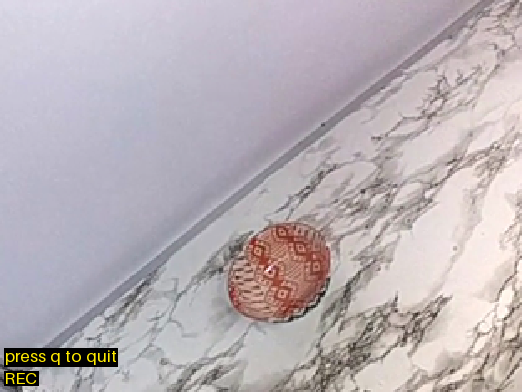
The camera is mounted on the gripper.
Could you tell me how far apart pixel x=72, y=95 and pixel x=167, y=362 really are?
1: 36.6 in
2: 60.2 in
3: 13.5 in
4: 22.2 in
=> 3
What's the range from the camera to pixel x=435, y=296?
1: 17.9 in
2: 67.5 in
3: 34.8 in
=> 1
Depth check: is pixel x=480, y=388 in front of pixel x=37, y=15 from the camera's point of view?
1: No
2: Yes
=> 2
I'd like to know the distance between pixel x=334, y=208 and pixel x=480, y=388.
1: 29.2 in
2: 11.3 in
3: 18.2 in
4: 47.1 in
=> 2
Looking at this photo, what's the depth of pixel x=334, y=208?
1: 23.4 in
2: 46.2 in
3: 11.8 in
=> 1
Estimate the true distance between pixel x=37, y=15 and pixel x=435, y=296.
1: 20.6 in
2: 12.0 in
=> 1
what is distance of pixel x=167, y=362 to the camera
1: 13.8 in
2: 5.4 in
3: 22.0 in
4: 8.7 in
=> 3
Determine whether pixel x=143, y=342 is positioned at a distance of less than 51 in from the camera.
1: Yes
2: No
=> 1
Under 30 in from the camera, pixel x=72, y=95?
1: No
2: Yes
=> 2
